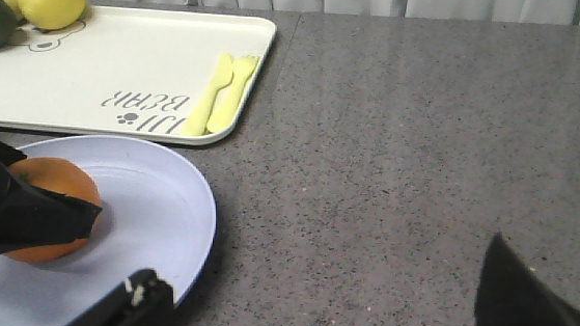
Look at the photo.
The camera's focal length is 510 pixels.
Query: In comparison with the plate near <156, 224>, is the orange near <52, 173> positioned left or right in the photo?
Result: Left.
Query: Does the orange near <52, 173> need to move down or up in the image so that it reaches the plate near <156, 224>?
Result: Down.
